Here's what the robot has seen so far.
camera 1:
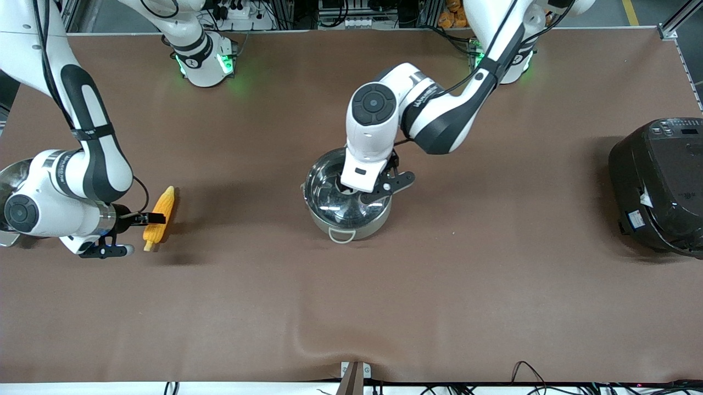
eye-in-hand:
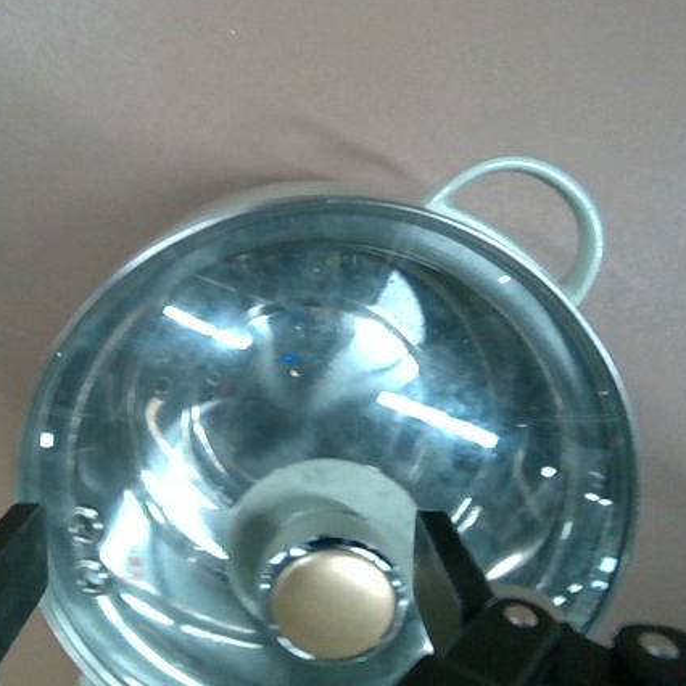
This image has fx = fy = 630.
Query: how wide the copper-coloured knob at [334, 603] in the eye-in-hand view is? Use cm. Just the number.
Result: 3.7
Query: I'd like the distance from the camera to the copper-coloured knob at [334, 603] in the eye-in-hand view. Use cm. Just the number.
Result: 18.6
